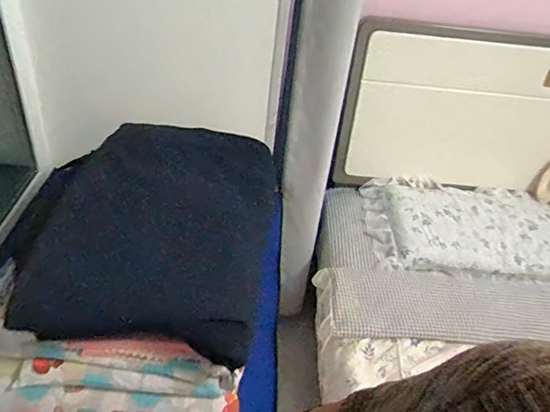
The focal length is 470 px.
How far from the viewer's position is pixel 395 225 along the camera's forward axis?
1.56m

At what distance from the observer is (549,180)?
165.9 cm

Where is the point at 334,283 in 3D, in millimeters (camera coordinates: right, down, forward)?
(172, 226, 1370)

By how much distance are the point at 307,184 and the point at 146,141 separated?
22.85 inches

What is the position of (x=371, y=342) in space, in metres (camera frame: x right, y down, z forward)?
(0.257, 0.362, 1.250)

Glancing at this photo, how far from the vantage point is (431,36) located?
1.52m

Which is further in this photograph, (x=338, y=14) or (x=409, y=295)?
(x=409, y=295)

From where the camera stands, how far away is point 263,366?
39.32 inches

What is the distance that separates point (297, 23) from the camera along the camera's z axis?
1.24 m

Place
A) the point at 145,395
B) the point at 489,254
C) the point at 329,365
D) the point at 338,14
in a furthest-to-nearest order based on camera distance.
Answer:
the point at 489,254
the point at 329,365
the point at 338,14
the point at 145,395

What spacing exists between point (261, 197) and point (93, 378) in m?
0.55

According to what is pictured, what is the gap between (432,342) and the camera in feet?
4.18

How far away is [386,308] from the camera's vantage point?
1380 mm

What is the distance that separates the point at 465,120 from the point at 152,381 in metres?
1.53

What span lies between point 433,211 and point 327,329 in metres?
0.60

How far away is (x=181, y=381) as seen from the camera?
830 mm

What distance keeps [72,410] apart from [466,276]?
1.16m

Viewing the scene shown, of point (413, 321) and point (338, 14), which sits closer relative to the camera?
point (338, 14)

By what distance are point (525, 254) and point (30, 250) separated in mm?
1419

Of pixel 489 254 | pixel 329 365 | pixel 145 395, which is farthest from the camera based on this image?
pixel 489 254

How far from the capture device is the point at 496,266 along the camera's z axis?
1.48 meters

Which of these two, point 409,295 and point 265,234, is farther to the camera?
point 409,295

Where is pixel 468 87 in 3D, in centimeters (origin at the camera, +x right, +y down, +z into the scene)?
(67.5, -41.4, 164.8)
